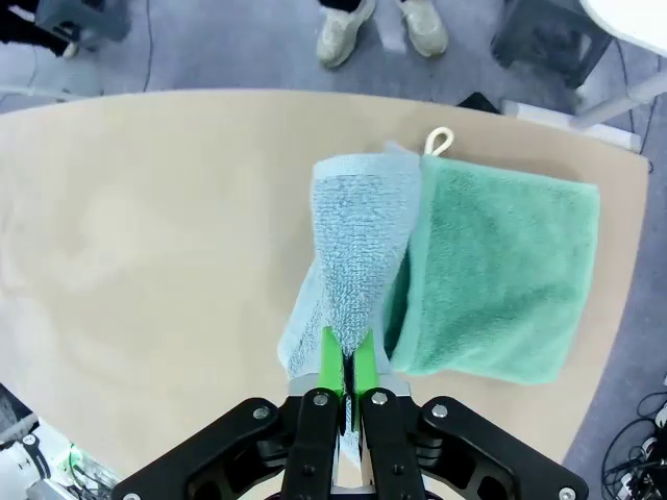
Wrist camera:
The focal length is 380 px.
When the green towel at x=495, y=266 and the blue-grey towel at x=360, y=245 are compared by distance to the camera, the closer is the blue-grey towel.
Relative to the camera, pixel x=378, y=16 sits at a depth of 111.6 centimeters.
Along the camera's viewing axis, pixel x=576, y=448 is 115.6 centimeters out.
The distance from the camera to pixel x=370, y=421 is 9.5 centimeters.
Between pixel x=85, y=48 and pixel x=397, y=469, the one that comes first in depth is pixel x=397, y=469.
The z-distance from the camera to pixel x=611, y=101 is 66.6 centimeters.
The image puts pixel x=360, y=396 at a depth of 11.2 centimeters.
